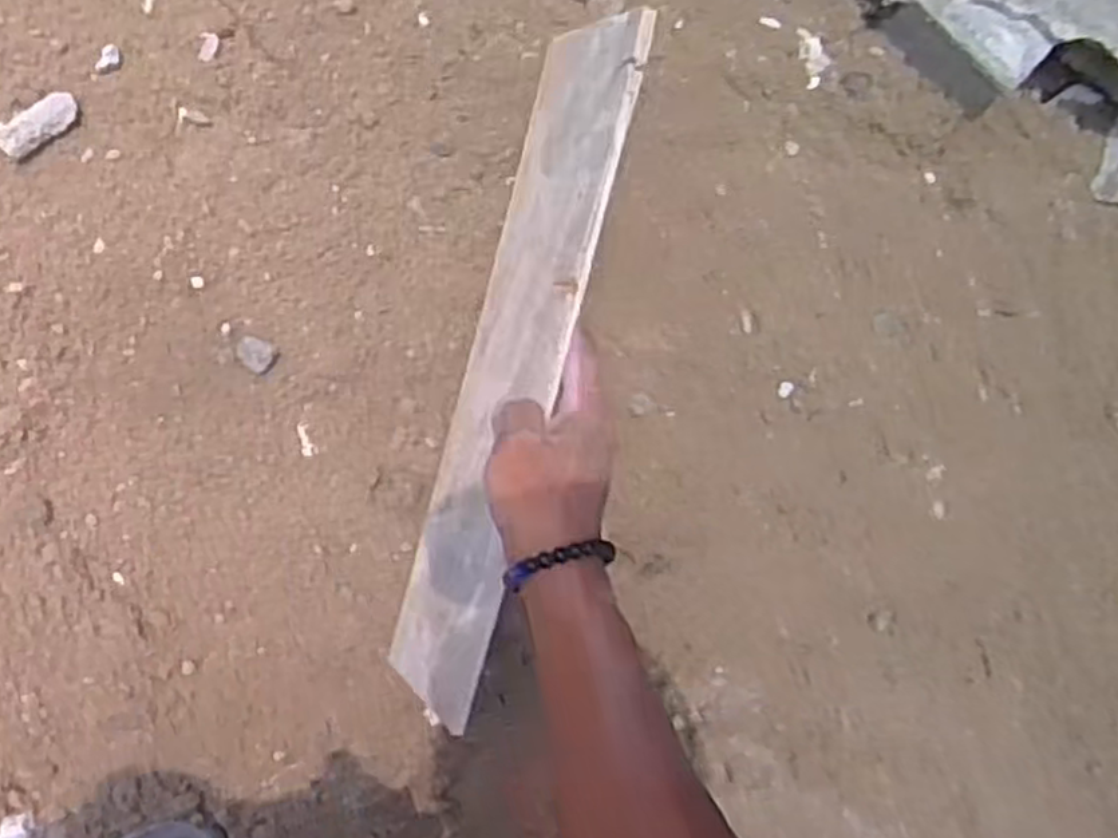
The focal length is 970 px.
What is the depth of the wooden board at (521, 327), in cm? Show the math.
Edges: (613, 15), (429, 721)
Real size ≈ 41.7 cm
Size in pixels = √((613 - 429)² + (721 - 15)²) = 730 px
Distance = focal length × real size / size in pixels = 970 × 41.7 / 730 = 55.4 cm
